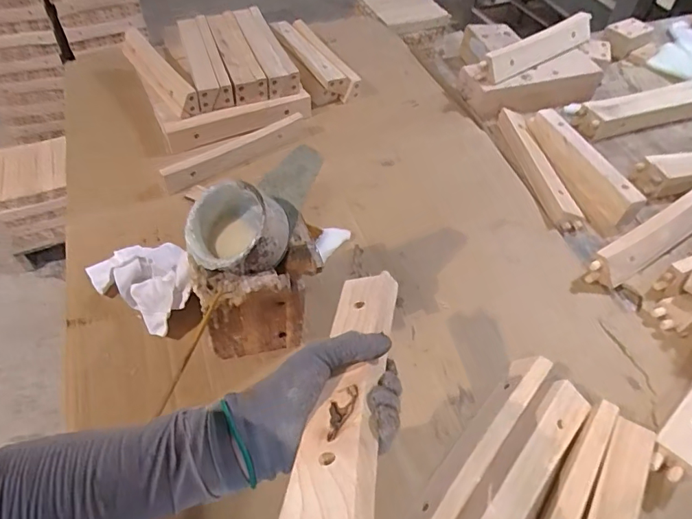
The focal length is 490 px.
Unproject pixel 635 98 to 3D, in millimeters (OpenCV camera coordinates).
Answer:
(480, -269, 864)

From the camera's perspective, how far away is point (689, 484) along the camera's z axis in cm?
50.1

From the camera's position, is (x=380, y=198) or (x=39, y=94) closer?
(x=380, y=198)

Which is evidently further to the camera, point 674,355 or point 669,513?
point 674,355

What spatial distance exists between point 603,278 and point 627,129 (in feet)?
1.129

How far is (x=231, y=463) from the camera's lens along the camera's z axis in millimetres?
312

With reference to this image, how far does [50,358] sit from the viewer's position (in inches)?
52.09

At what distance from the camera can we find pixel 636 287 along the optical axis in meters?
0.656

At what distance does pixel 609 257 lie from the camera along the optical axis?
635 mm

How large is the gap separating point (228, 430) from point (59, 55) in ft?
5.053

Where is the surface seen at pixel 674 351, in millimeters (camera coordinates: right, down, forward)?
(374, 105, 597)

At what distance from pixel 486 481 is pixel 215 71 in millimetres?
791

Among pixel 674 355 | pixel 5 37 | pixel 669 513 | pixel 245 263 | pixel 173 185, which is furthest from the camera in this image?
pixel 5 37

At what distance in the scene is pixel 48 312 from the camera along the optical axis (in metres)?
1.414

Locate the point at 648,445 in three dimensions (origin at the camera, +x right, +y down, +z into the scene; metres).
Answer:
(0.283, 0.176, 0.488)

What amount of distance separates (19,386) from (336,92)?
1191 mm

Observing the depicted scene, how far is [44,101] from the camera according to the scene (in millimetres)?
1548

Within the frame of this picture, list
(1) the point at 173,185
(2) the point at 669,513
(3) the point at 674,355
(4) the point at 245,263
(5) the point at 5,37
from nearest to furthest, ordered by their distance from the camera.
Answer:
(4) the point at 245,263 → (2) the point at 669,513 → (3) the point at 674,355 → (1) the point at 173,185 → (5) the point at 5,37

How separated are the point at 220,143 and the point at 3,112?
1.330 meters

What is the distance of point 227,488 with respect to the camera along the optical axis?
31.3 cm

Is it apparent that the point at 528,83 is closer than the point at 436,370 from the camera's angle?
No

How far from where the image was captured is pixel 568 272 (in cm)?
65.2

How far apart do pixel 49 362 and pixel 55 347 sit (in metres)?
0.047
